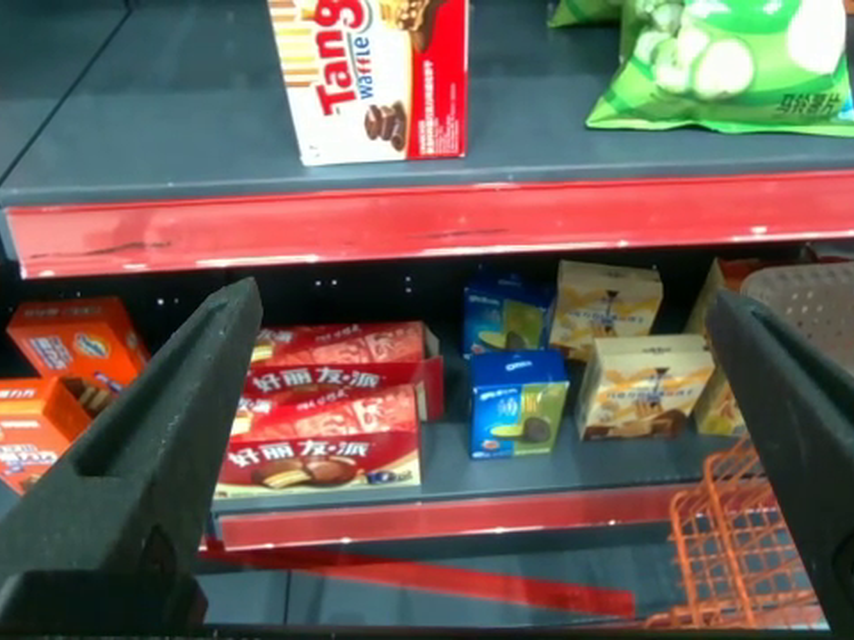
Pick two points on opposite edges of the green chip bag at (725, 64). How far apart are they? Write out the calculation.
Actual span ≈ 12.7 cm
Edge pixels: (623, 61), (845, 68)
Span in the image = sqrt((845 - 623)^2 + (68 - 61)^2) = 222 px
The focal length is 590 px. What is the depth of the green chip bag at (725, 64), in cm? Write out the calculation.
Depth = focal length * actual span / span in the image = 590 * 12.7 / 222 = 33.8 cm
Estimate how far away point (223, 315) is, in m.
0.107
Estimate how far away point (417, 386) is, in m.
0.614
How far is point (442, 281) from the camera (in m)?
0.738
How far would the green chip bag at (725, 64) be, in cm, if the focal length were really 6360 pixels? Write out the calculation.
Depth = focal length * actual span / span in the image = 6360 * 12.7 / 222 = 363.8 cm
